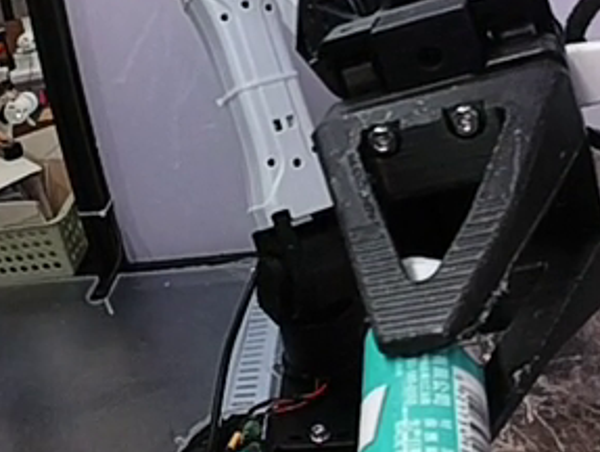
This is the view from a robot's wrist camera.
The point at <214, 224> lies at roughly 780 millimeters from the camera.
The 3D distance between the point at <164, 421> and the point at <239, 427> comes to 66 millimeters.
Looking through the camera, the point at <291, 21> is about 350 millimeters away.
The actual distance between the point at <291, 21> and the point at <494, 220> is close to 240 millimeters.
Comparing the point at <155, 407> with the point at <78, 76>, the object at greater depth is the point at <78, 76>.
Checking the point at <494, 220> against the point at <239, 427>, the one with less depth is the point at <494, 220>.
